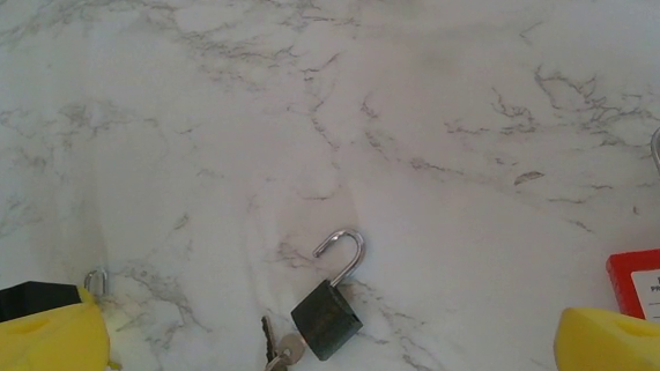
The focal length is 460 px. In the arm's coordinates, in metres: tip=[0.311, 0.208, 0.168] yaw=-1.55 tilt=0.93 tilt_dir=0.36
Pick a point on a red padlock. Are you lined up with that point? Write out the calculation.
Red padlock: at (655, 282)
Going straight down, the gripper lands at: (461, 346)
Gap right in the image: about 0.082 m
Gap up in the image: about 0.022 m
Image right, in the arm's axes = (cos(yaw), sin(yaw)) = (cos(-1.55), sin(-1.55)) = (0.021, -1.000)
Image up, in the arm's axes = (-sin(yaw), cos(yaw)) = (1.000, 0.021)
Move = gap right * image right + gap up * image up = 0.082 * (0.021, -1.000) + 0.022 * (1.000, 0.021) = (0.024, -0.082) m
Target = tip + move = (0.311, 0.208) + (0.024, -0.082) = (0.335, 0.126) m
Distance to move = sqrt(0.024^2 + (-0.082)^2) = 0.085 m
Lined up (within 0.02 m)? 0.085 >= 0.02, so no
